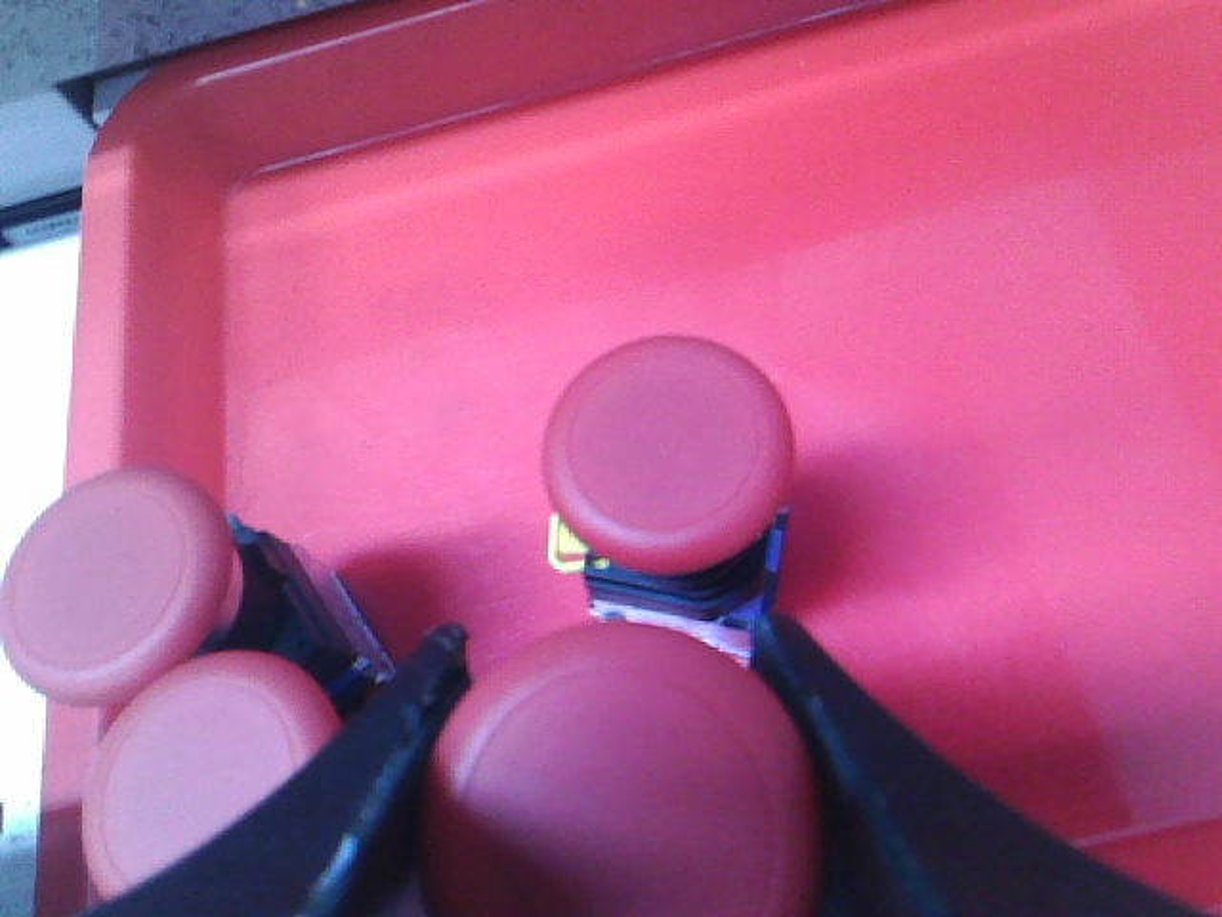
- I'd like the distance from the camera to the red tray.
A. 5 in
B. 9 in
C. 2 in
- B.
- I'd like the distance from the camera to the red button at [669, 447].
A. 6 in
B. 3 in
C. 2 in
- A.
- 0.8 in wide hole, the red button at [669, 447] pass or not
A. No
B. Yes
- A.
